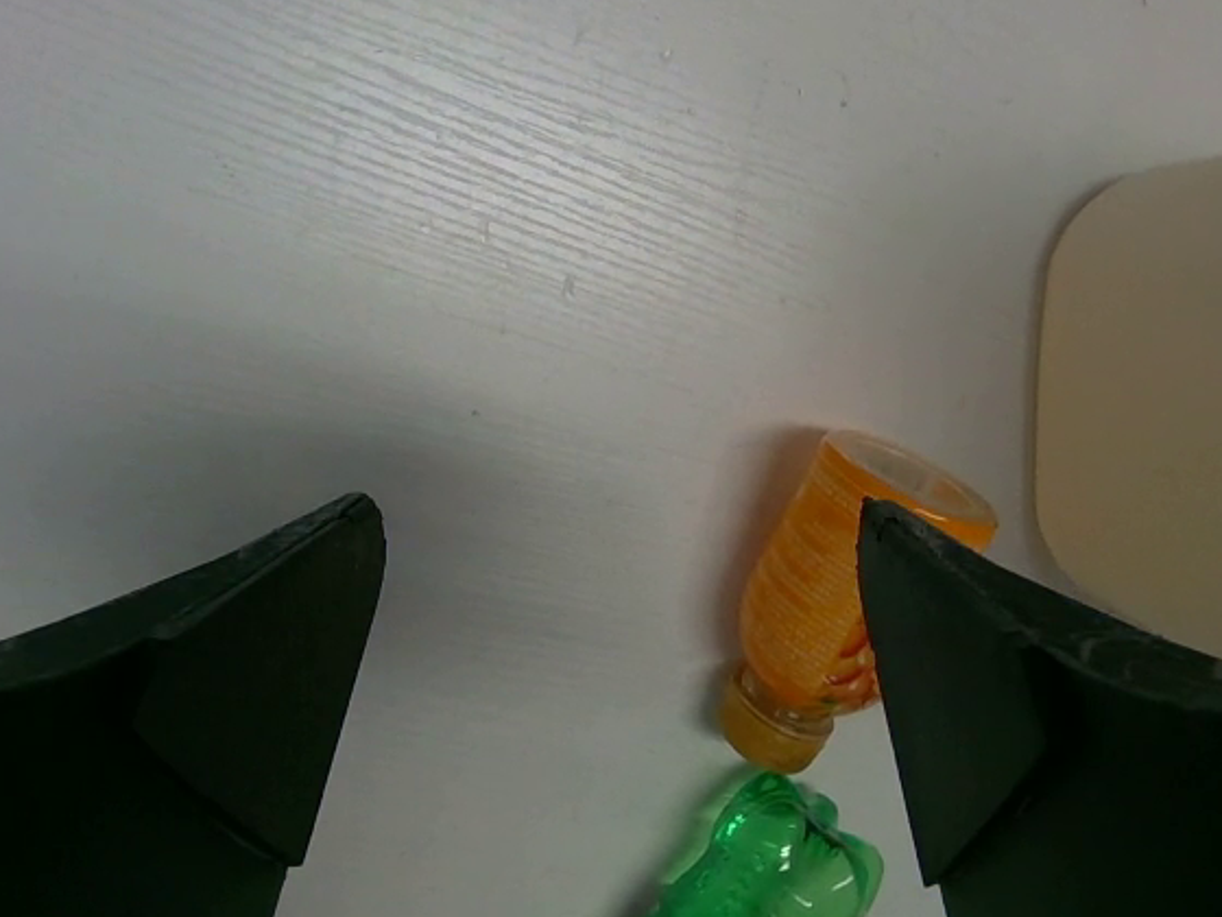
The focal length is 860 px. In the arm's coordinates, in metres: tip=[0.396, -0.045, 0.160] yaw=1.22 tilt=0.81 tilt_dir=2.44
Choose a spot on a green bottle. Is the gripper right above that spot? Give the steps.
Green bottle: pixel (777, 872)
Going straight down, the gripper lands at: (487, 416)
Gap right in the image ≈ 0.093 m
Gap up in the image ≈ -0.163 m
Image right, in the arm's axes = (cos(yaw), sin(yaw)) = (cos(1.22), sin(1.22)) = (0.344, 0.939)
Image up, in the arm's axes = (-sin(yaw), cos(yaw)) = (-0.939, 0.344)
Move = gap right × image right + gap up × image up = 0.093 × (0.344, 0.939) + (-0.163) × (-0.939, 0.344) = (0.185, 0.031) m
Target = tip + move = (0.396, -0.045) + (0.185, 0.031) = (0.581, -0.014) m
Length of the move = √(0.185² + 0.031²) = 0.188 m
Lined up (within 0.02 m)? 0.188 ≥ 0.02, so no
